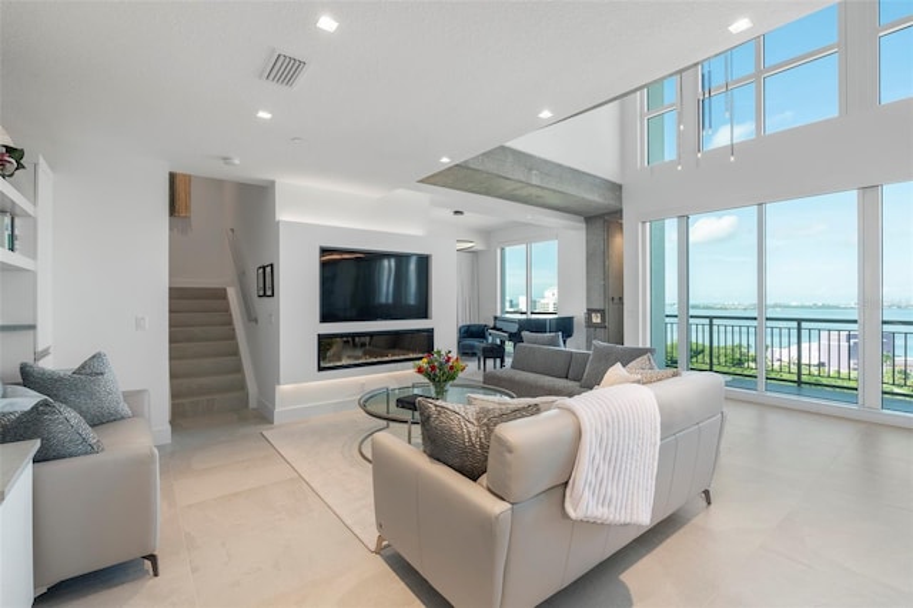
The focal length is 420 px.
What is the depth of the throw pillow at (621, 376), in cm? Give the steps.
Opposite edges: (599, 384), (640, 378)
Real size ~ 24.7 cm
Size in pixels = sqrt((640 - 599)**2 + (384 - 378)**2) = 41 px
Depth = focal length * real size / size in pixels = 420 * 24.7 / 41 = 253.0 cm
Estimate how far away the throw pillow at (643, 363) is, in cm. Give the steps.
Opposite edges: (625, 369), (654, 358)
Real size ~ 21.6 cm
Size in pixels = sqrt((654 - 625)**2 + (369 - 358)**2) = 31 px
Depth = focal length * real size / size in pixels = 420 * 21.6 / 31 = 292.6 cm
